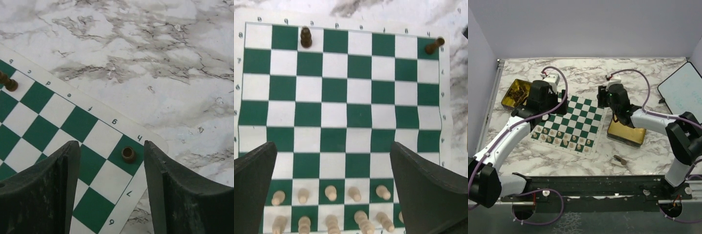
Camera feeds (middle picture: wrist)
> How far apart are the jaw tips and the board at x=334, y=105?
16.4 cm
